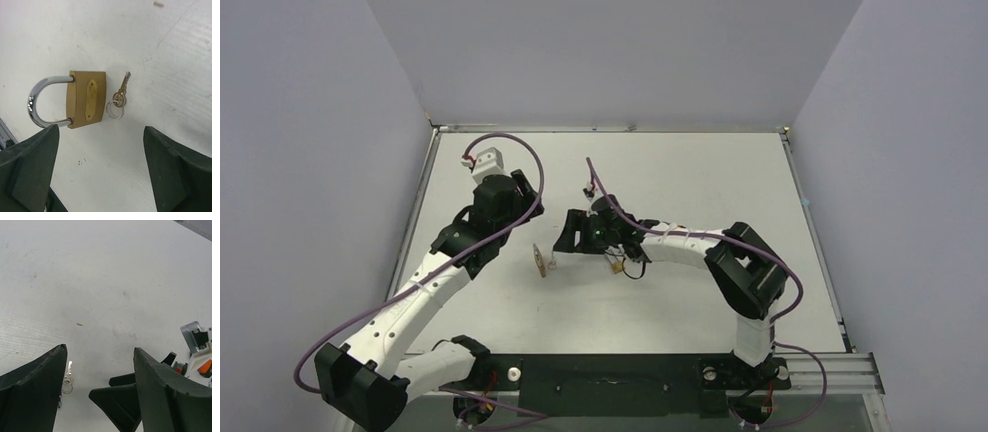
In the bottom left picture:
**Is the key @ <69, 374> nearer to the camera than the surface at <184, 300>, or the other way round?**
The key @ <69, 374> is the nearer one.

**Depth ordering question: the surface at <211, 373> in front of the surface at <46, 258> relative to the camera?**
No

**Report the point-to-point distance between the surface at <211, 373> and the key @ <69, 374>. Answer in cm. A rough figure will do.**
35 cm

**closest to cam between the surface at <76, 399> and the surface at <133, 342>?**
The surface at <76, 399> is closer.

